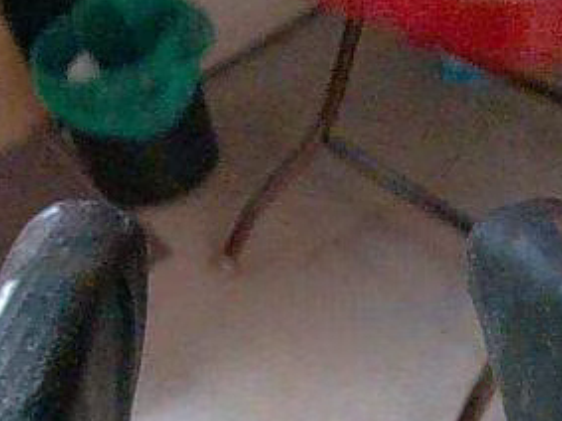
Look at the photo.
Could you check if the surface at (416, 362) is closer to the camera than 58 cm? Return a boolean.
false
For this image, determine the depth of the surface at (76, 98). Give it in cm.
108.1 cm
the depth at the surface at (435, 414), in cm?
84.6 cm
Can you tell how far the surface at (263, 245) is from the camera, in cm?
103.8 cm
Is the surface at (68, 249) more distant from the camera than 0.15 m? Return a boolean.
false
